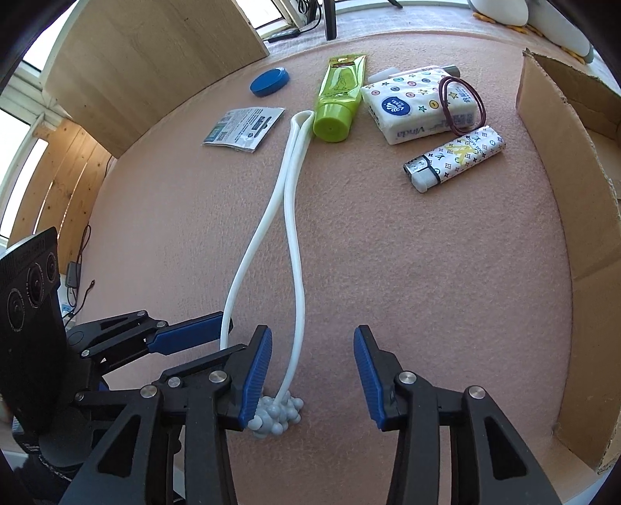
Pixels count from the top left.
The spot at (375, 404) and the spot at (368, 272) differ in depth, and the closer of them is the spot at (375, 404).
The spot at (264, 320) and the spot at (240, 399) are 89 mm apart.
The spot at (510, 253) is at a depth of 105 mm.
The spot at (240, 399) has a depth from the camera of 70 mm.
